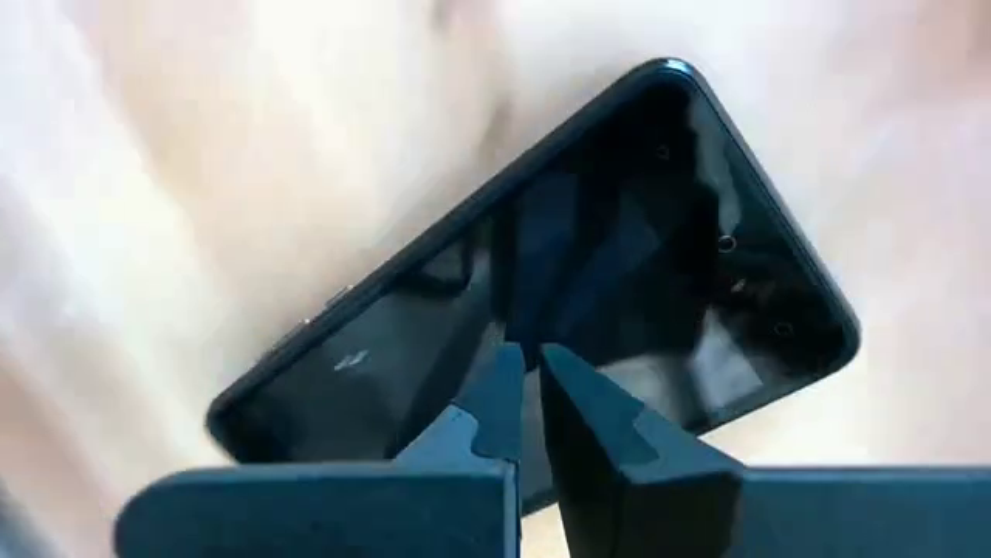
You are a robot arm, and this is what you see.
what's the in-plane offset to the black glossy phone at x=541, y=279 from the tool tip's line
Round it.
0 cm to the left, 2 cm up.
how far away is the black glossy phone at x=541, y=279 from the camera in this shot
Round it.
10 cm.
